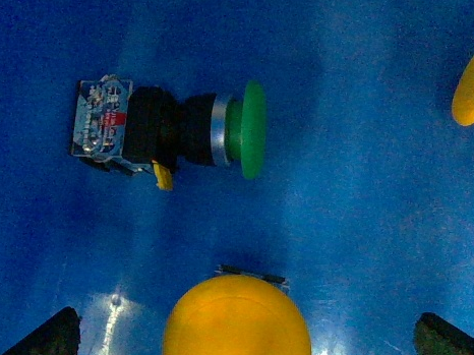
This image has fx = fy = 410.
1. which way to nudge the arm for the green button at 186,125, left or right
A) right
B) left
B
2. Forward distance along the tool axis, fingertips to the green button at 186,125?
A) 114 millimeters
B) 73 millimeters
B
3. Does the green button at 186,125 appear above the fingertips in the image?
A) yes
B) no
A
